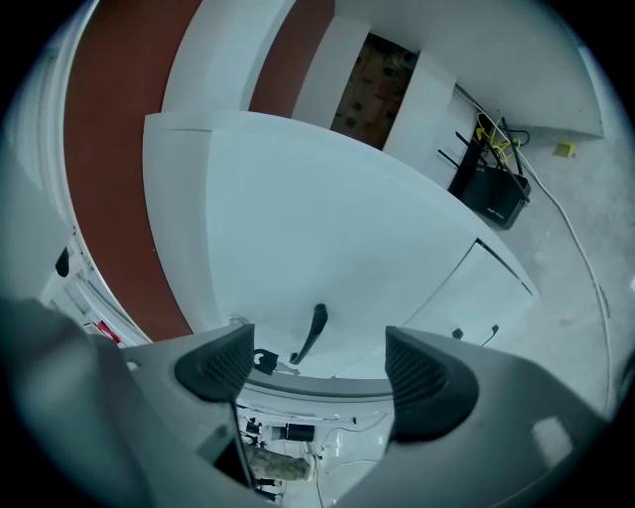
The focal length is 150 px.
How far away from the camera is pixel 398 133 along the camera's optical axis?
36.1 centimetres

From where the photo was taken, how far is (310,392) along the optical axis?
13.85 inches

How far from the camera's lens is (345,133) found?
471 millimetres

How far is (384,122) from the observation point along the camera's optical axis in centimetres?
43.1

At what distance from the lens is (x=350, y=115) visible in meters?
0.44

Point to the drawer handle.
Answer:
(314, 333)

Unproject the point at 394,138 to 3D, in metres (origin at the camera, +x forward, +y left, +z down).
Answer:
(0.373, -0.250, -0.360)

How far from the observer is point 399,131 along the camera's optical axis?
357 millimetres

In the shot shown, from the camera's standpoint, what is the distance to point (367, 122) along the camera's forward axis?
17.41 inches

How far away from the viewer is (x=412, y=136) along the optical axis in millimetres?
358

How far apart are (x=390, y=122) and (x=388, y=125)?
1.4 cm

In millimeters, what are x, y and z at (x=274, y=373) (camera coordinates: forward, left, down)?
(371, 119, 358)

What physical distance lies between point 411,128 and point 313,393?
86.4 centimetres
